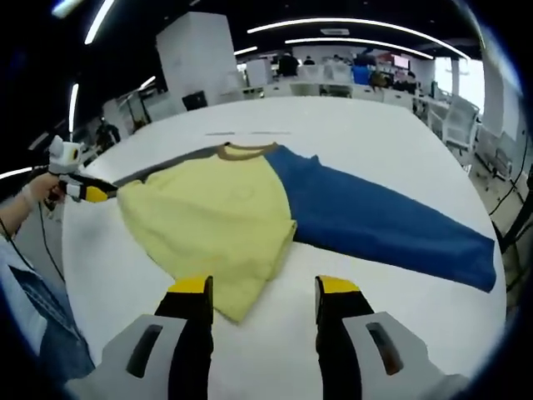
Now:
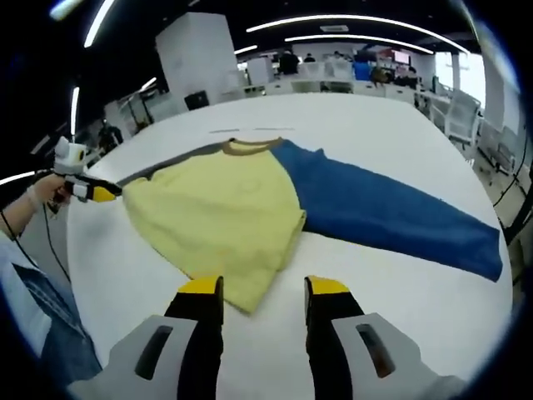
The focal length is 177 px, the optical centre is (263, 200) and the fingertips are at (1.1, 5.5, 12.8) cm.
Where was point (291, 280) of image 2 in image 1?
[282, 289]
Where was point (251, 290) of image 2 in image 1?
[240, 299]
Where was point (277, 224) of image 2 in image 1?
[269, 233]
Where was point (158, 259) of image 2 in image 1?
[151, 264]
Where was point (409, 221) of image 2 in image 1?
[404, 231]
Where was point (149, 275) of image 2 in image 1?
[142, 279]
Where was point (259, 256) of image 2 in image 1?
[249, 265]
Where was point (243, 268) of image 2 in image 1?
[233, 277]
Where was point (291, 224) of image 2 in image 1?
[282, 234]
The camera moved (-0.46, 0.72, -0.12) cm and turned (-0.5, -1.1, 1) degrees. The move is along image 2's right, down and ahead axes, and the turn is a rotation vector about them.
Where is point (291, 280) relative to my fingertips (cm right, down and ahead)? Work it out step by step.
Match in image 1: (282, 289)
Lens distortion: small
Without the rotation = (282, 289) rotated by (0.5, 1.1, -1) degrees = (287, 287)
Parallax in y = 287 - 280 = 7 px, too small to triangulate
Estimated depth: about 13.7 cm
Right of the camera: about 2.4 cm
Down from the camera: about 6.7 cm
From the fingertips = (right, down, depth) - fingertips = (2.4, 6.7, 13.7) - (1.1, 5.5, 12.8) = (1.3, 1.2, 0.9) cm
Between the fingers? maybe
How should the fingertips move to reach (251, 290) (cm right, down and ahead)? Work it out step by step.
Match in image 1: (240, 299)
Lens distortion: too large to triangulate
Estimated depth: about 13.4 cm
Right of the camera: about -1.0 cm
Down from the camera: about 7.5 cm
From the fingertips = (right, down, depth) - fingertips = (-1.0, 7.5, 13.4) - (1.1, 5.5, 12.8) = (-2.1, 2.0, 0.6) cm
Between the fingers? no
